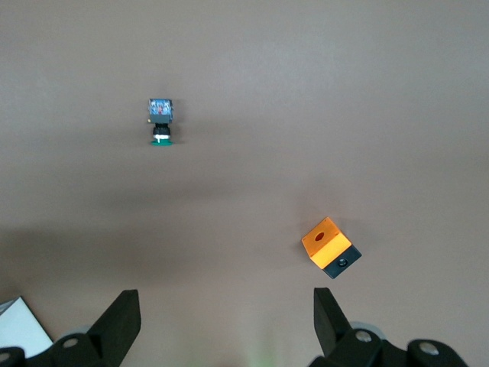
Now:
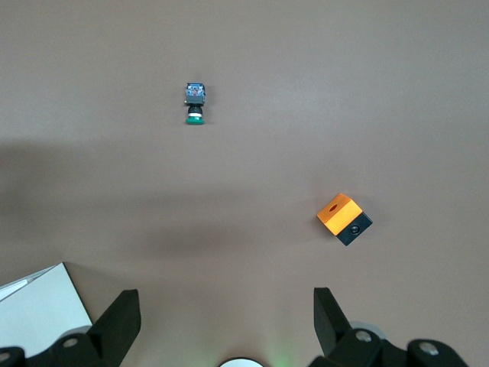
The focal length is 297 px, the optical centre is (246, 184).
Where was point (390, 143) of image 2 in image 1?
[383, 163]
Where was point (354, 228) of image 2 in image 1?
[342, 261]
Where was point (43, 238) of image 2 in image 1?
out of view
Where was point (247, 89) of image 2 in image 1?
[222, 104]
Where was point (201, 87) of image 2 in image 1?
[167, 103]
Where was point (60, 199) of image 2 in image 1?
[10, 231]
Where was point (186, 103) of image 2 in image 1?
[149, 122]
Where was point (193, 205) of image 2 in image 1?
[165, 233]
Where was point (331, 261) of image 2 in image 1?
[316, 284]
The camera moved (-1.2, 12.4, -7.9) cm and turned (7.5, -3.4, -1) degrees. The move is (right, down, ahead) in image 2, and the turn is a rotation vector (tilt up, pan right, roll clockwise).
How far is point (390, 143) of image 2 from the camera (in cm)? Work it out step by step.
In image 1: (383, 163)
Lens distortion: small
Corrected for the turn = (383, 163) rotated by (-7.5, 3.4, 1) degrees = (405, 205)
Shift in y = 205 − 143 = 62 px
Pixels from centre = 205 − 184 = 21 px
Depth = (focal length × move down − pixels from centre × move ahead) / shift = (297 × 12.4 − 21 × (-7.9)) / 62 = (3682.8 − (-165.9)) / 62 = 3848.7 / 62 = 62.1 cm
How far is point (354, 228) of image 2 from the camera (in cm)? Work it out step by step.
In image 1: (342, 261)
Lens distortion: small
Corrected for the turn = (342, 261) rotated by (-7.5, 3.4, 1) degrees = (365, 308)
Shift in y = 308 − 228 = 80 px
Pixels from centre = 308 − 184 = 124 px
Depth = (focal length × move down − pixels from centre × move ahead) / shift = (297 × 12.4 − 124 × (-7.9)) / 80 = (3682.8 − (-979.6)) / 80 = 4662.4 / 80 = 58.3 cm
